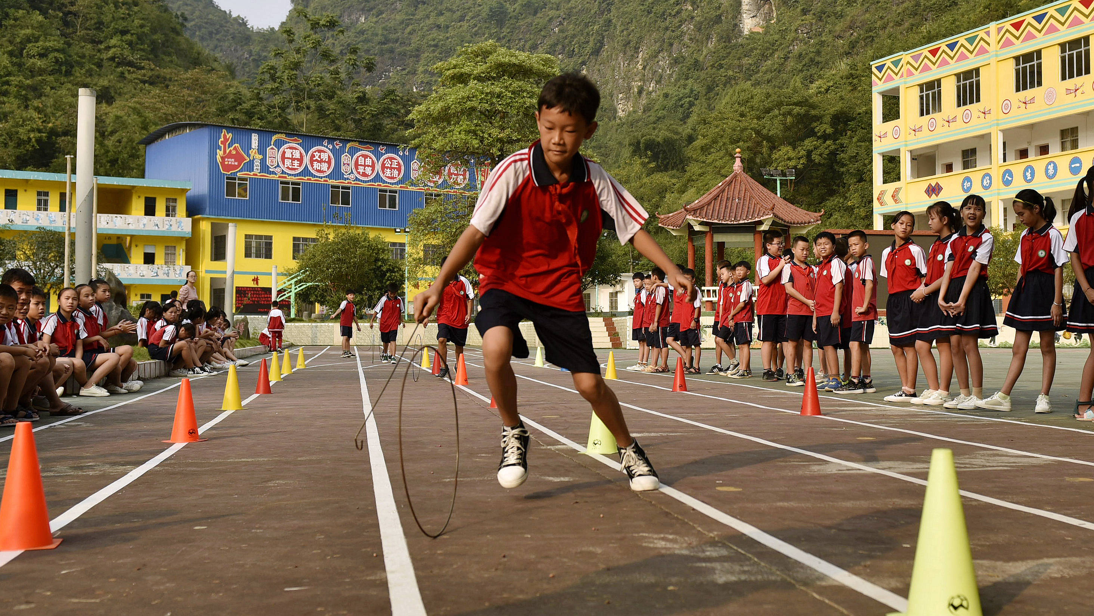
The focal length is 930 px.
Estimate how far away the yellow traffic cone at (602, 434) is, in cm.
661.7
